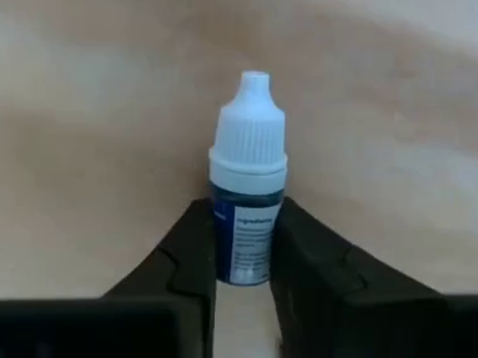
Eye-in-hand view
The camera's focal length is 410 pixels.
**Question:** Figure out the length of the white cap. I need it in cm.
**Answer:** 2.7 centimeters

**Question:** Grasp planning: width of the white cap, in cm?
**Answer:** 1.5 centimeters

**Question:** distance from camera to the white cap, in cm?
**Answer:** 8.8 centimeters

